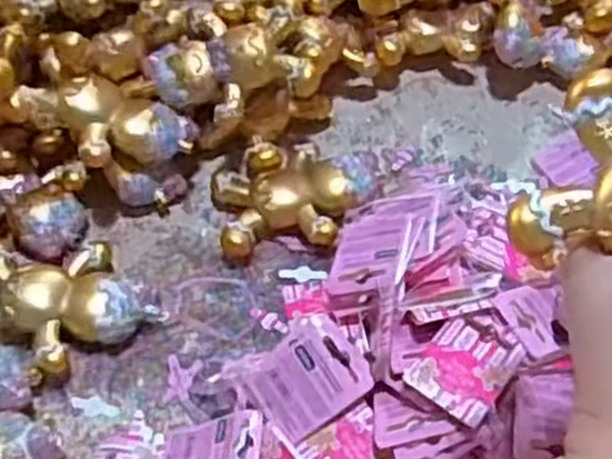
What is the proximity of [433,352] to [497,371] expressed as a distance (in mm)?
35

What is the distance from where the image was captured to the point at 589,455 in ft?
0.845

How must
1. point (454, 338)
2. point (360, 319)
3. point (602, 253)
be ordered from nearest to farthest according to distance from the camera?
point (602, 253)
point (454, 338)
point (360, 319)

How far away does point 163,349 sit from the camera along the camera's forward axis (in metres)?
0.524

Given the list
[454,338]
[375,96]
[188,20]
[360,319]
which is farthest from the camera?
[375,96]

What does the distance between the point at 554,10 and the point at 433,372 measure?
1.155 ft

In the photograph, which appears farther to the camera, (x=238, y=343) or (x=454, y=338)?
(x=238, y=343)

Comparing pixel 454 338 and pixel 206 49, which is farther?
pixel 206 49

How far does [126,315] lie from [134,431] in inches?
2.68

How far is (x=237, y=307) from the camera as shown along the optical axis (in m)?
0.533

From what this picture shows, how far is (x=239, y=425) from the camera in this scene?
0.471 meters

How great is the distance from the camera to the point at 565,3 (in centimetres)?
63.0

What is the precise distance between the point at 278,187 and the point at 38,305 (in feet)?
0.536

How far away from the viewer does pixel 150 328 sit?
1.743 ft

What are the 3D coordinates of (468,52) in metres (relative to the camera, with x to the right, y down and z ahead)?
(0.120, -0.131, 0.599)

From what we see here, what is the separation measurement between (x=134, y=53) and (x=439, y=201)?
0.223 m

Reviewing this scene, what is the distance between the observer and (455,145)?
59.5 cm

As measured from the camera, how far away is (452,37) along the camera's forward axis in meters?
0.611

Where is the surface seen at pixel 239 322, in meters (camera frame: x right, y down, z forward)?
(-0.040, 0.058, 0.528)

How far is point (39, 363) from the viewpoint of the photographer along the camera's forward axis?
503mm

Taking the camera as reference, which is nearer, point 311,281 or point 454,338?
point 454,338

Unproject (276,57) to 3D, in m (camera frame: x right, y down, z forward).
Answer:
(-0.019, -0.113, 0.542)

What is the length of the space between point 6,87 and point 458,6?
0.329 metres
